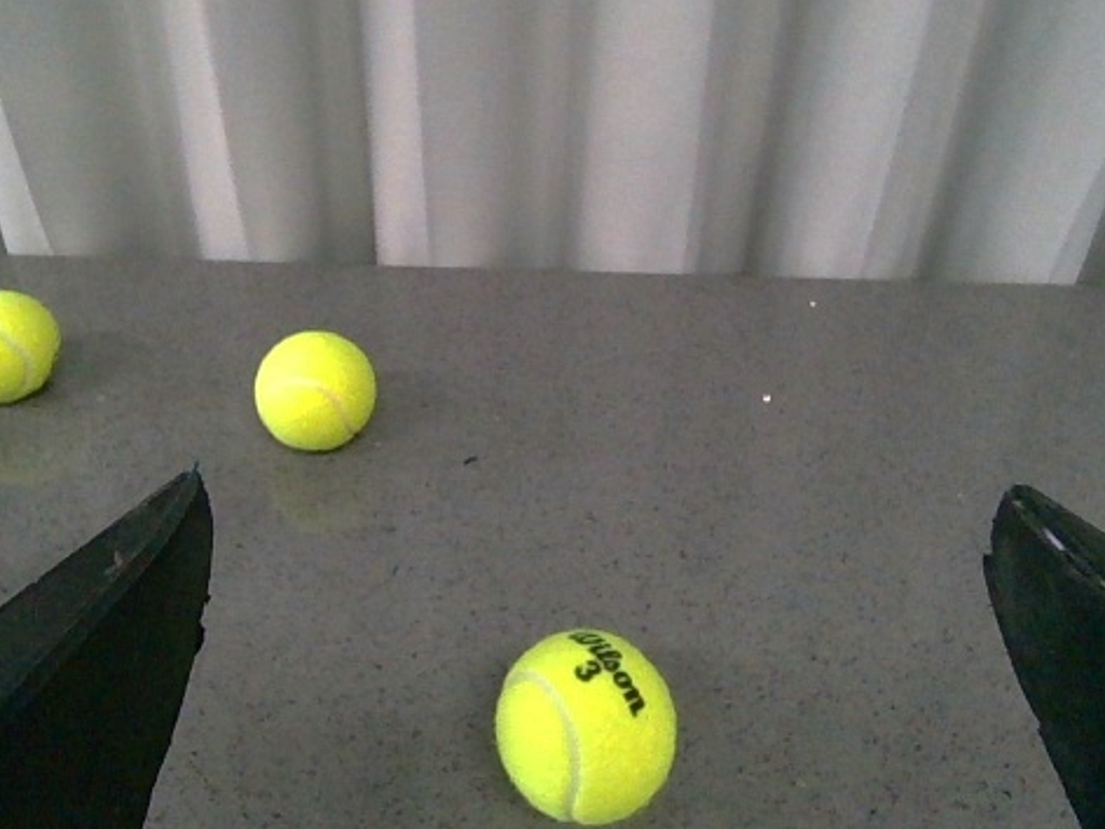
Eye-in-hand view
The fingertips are 0.280 metres off the table.
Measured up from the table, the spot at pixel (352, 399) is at 0.036 metres.
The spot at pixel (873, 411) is 0.000 metres above the table.
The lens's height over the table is 0.350 metres.
